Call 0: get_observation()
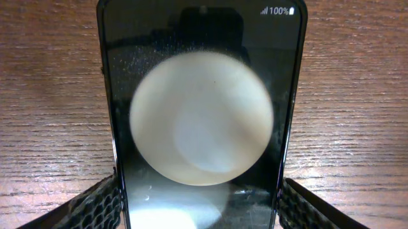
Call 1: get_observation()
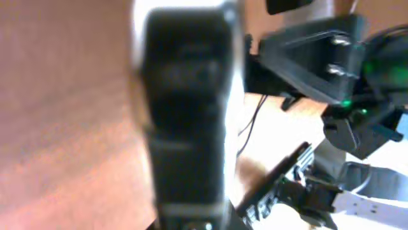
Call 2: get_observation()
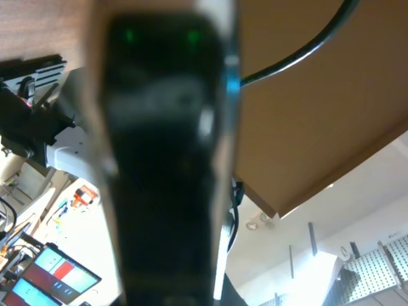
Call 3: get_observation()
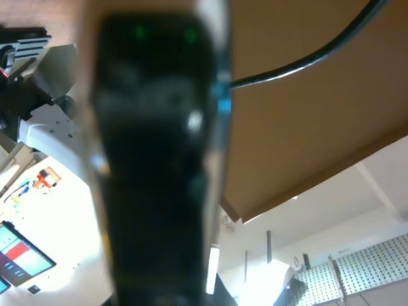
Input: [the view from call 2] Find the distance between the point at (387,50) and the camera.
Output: 30.0 inches
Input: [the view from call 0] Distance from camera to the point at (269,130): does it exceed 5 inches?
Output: no
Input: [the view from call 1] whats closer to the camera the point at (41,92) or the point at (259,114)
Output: the point at (41,92)
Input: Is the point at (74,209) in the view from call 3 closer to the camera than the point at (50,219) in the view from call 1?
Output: no
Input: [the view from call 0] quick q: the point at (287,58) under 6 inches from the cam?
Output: yes
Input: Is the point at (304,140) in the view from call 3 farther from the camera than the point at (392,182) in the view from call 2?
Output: no
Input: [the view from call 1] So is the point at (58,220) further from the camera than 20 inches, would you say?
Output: no
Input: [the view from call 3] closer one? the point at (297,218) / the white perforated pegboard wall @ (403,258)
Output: the white perforated pegboard wall @ (403,258)
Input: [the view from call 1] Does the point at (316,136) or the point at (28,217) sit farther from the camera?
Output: the point at (316,136)
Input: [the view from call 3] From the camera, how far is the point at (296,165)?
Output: 35.9 inches
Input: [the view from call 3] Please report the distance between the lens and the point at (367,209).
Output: 95.6 inches
